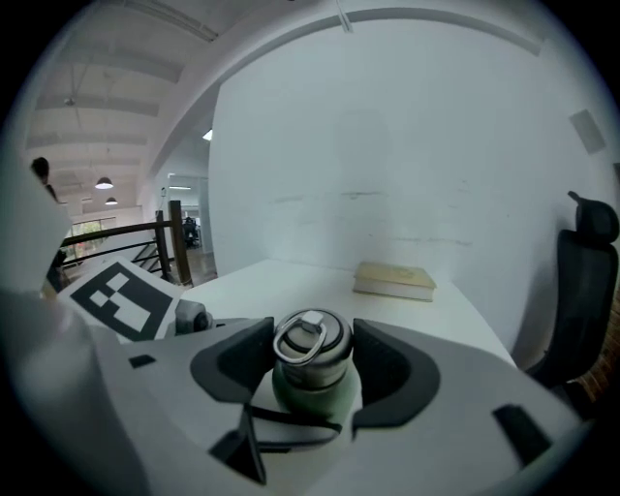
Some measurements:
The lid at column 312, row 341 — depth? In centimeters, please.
In camera coordinates, the lid at column 312, row 341 has a depth of 9.2 centimetres.
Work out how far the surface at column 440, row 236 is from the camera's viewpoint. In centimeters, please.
The estimated depth of the surface at column 440, row 236 from the camera is 39.5 centimetres.
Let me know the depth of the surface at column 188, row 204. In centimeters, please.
The surface at column 188, row 204 is at a depth of 380.4 centimetres.
